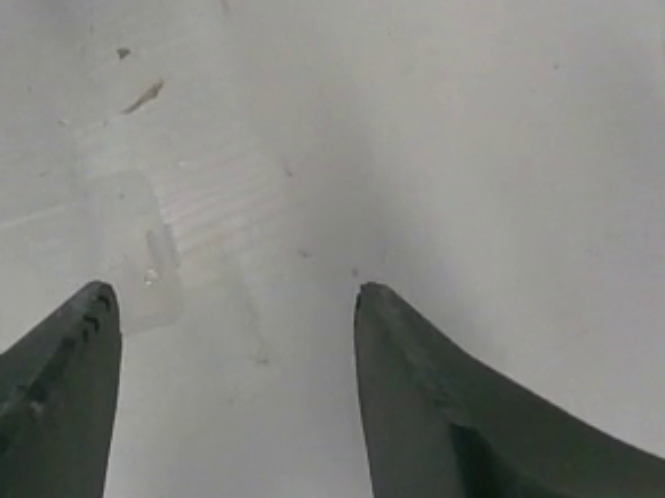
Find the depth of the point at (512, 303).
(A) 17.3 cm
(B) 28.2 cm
(B) 28.2 cm
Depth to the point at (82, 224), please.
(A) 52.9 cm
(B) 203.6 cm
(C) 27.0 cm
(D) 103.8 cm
(C) 27.0 cm
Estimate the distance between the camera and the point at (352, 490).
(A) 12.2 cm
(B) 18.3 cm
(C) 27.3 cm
(C) 27.3 cm
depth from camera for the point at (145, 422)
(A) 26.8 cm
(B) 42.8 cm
(A) 26.8 cm
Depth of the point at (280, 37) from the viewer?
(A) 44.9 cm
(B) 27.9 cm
(B) 27.9 cm
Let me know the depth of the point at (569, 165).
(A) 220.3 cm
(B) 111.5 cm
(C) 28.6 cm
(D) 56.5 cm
(C) 28.6 cm
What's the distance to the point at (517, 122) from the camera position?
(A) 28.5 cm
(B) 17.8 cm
(A) 28.5 cm
